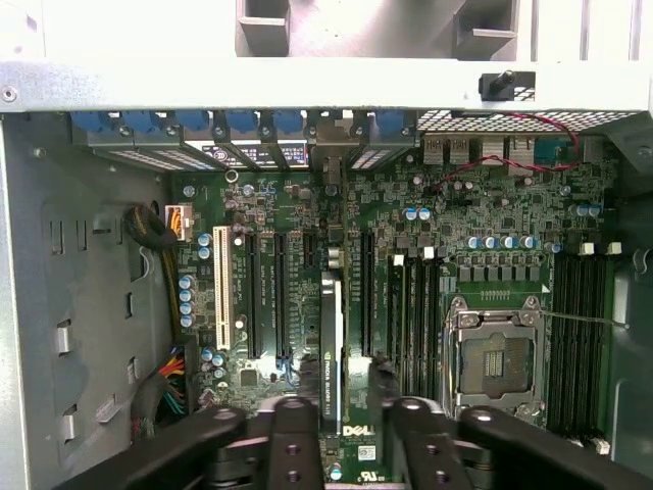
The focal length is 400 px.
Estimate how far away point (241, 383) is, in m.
0.295
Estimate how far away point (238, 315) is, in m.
0.288
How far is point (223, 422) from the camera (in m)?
0.095
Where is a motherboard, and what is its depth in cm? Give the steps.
Position in the image: (411, 264)
Edges: (198, 340), (611, 276)
Apparent span = sqrt((611 - 198)^2 + (340 - 276)^2) = 418 px
True span ≈ 30.8 cm
Distance = focal length * true span / apparent span = 400 * 30.8 / 418 = 29.5 cm
